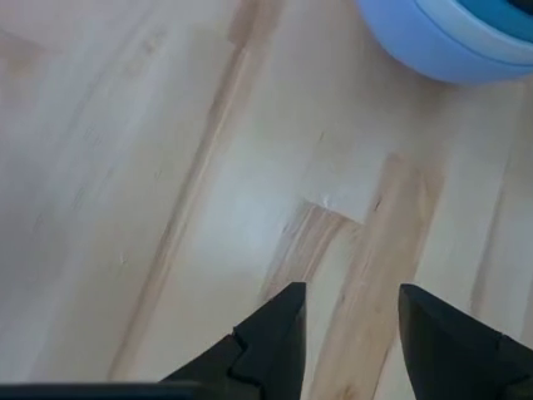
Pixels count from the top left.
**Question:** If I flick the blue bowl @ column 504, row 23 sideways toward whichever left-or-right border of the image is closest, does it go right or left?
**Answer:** Right.

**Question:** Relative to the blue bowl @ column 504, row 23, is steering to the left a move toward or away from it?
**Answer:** Away from.

